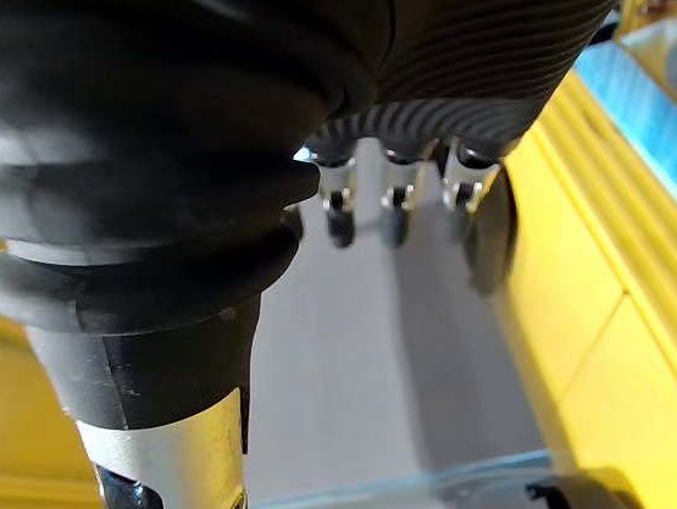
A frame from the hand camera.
Q1. Depth estimate for the surface at (138,129), please. (in millimetres)
A1. 45

Q2. Depth reading at the surface at (489,64) (millimetres)?
A2. 75

Q3. depth from camera for the surface at (100,280)
(in millimetres)
A3. 57

Q4. What is the true 3D distance from the surface at (461,64) to the surface at (423,99) (millimetres)?
A4. 13

Q5. how much farther is the surface at (423,99) compared to the surface at (104,332)
(in millimetres)
A5. 27

